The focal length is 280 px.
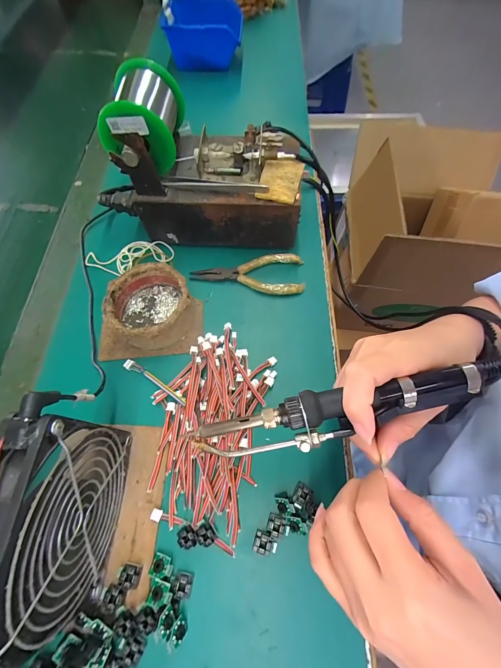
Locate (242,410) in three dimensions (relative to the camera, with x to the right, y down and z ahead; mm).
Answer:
(-8, 71, 261)

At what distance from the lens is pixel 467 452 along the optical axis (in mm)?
232

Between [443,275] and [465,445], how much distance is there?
527 millimetres

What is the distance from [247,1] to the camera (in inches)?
24.06

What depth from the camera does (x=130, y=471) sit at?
0.819 feet

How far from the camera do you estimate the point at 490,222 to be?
64.6cm

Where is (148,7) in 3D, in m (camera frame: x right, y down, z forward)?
(-0.218, -0.696, 0.599)

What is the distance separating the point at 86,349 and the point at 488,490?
37.1cm

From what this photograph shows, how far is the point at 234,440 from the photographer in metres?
0.249

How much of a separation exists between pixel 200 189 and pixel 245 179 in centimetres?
5.0

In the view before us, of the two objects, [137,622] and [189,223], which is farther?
[189,223]

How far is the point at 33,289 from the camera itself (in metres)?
0.334

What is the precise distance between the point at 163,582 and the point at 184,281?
25.4 cm

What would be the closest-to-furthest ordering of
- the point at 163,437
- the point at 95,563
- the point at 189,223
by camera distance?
the point at 95,563, the point at 163,437, the point at 189,223

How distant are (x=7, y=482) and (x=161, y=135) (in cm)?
29.0

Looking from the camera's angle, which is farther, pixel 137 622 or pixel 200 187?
pixel 200 187

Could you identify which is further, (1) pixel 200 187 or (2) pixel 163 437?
(1) pixel 200 187

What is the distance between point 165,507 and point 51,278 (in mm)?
291

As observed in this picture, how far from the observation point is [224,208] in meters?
0.296

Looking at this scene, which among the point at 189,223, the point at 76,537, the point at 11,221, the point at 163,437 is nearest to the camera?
the point at 76,537

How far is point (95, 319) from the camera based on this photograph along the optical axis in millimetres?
314

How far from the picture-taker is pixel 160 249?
0.354m

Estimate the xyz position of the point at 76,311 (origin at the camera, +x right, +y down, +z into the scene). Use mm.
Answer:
(-197, -26, 318)
